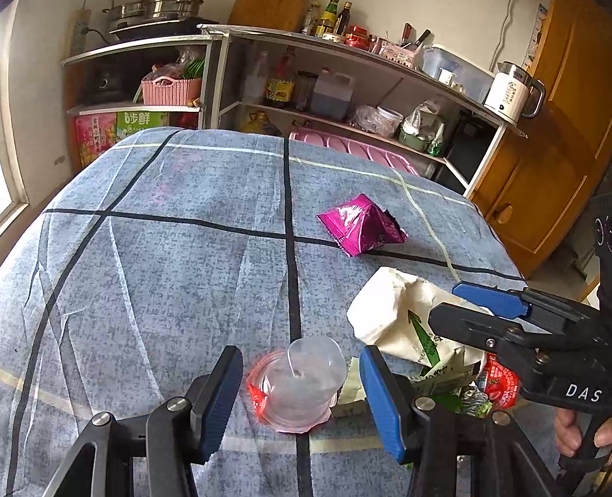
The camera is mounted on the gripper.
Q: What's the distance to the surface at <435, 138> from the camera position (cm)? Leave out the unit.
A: 108.2
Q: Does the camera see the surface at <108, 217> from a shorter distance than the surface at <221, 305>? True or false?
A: false
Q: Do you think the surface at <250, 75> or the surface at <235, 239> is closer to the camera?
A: surface at <235, 239>
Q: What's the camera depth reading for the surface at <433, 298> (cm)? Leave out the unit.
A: 14.5
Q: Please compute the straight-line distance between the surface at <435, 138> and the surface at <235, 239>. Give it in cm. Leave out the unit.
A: 120.7
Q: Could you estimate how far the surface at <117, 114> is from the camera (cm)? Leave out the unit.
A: 80.3
